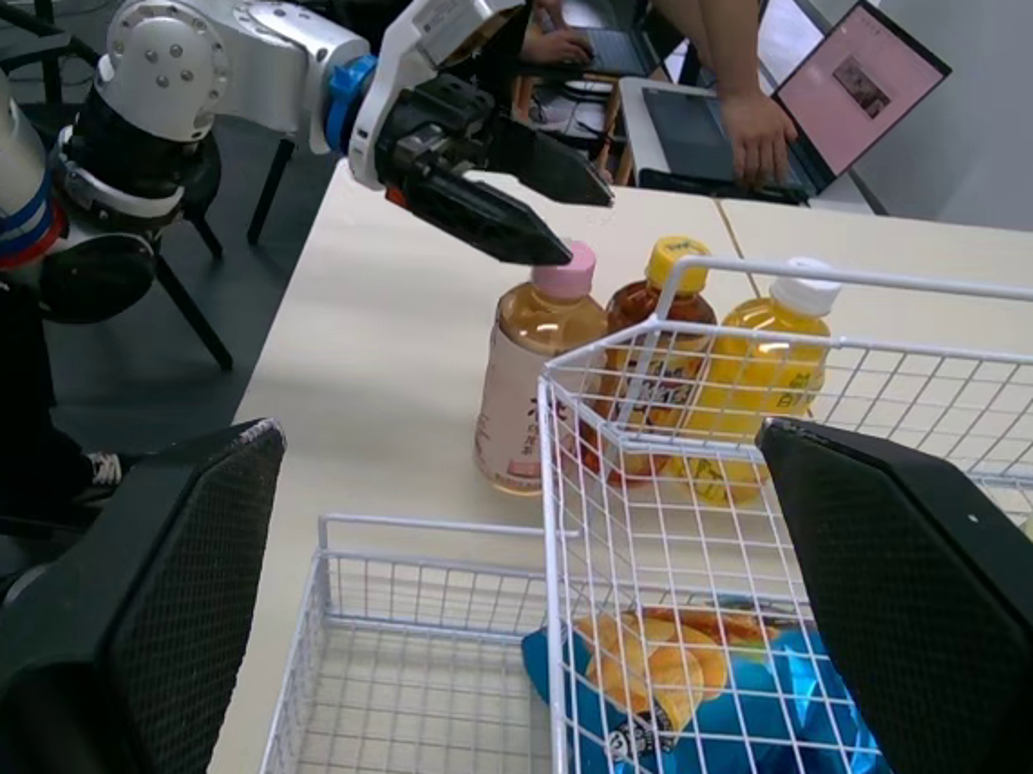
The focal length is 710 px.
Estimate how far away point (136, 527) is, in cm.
6.6
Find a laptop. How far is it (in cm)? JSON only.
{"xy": [865, 76], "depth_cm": 115.2}
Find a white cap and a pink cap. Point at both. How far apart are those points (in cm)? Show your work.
White cap: at (805, 297), depth ~ 36.6 cm
Pink cap: at (565, 281), depth ~ 34.7 cm
Gap in the image plane ~ 12.9 cm
Depth gap = 36.6 - 34.7 = 1.9 cm
Straight-line distance = sqrt(gap in the image plane**2 + depth gap**2) = sqrt(12.9**2 + 1.9**2) = 13.0 cm
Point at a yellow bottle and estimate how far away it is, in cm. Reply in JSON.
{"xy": [757, 378], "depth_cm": 38.0}
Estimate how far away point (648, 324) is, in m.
0.229
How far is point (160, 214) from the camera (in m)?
0.400
